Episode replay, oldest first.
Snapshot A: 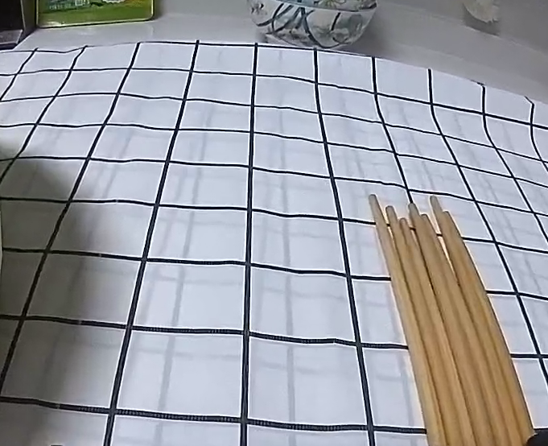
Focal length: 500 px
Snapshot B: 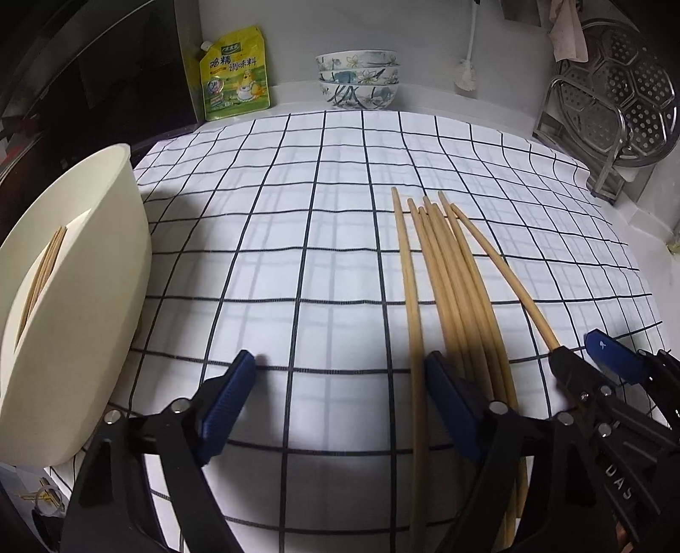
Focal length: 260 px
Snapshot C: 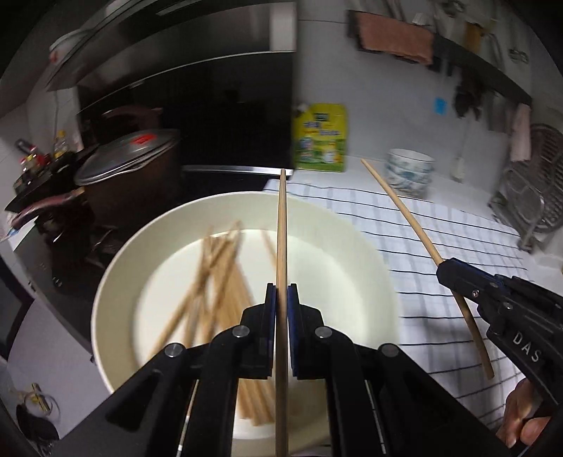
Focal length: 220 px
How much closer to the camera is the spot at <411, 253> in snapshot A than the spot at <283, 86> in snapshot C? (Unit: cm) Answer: 13.5
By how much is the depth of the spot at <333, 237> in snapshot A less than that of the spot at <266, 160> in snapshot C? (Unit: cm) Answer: 25.7
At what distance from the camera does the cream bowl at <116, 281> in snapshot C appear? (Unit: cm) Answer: 18.0
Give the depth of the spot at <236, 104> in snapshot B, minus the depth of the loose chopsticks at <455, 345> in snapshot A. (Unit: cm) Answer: 15.1
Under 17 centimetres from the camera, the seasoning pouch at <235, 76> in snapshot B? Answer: no
